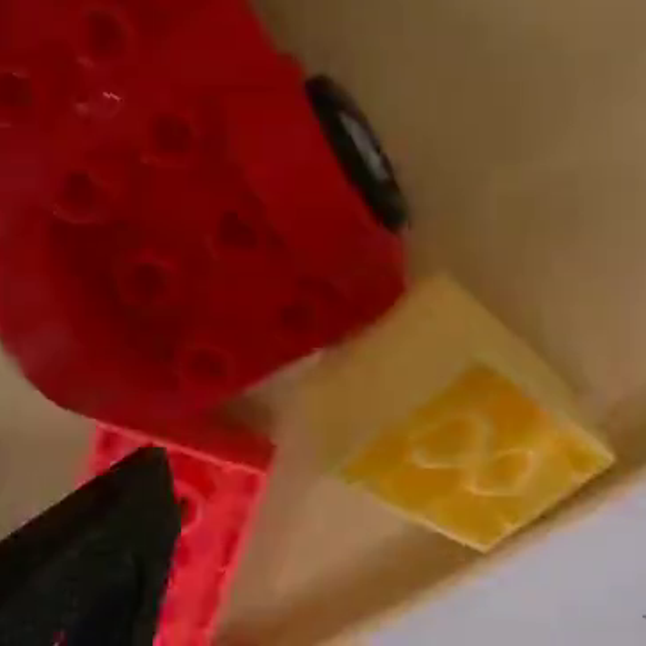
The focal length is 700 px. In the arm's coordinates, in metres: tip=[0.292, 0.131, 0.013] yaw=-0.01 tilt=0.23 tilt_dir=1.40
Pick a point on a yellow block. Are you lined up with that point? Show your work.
Yellow block: at (460, 444)
Going straight down, the gripper lands at: (423, 429)
Error right in the image ≈ 0.006 m
Error up in the image ≈ -0.005 m
Image right, in the arm's axes = (cos(yaw), sin(yaw)) = (cos(-0.01), sin(-0.01)) = (1.000, -0.010)
Image up, in the arm's axes = (-sin(yaw), cos(yaw)) = (0.010, 1.000)
Move = error right * image right + error up * image up = 0.006 * (1.000, -0.010) + (-0.005) * (0.010, 1.000) = (0.006, -0.005) m
Goal = tip + move = (0.292, 0.131) + (0.006, -0.005) = (0.298, 0.126) m
Distance to move = sqrt(0.006^2 + (-0.005)^2) = 0.008 m
Lined up (within 0.02 m)? 0.008 < 0.02, so yes
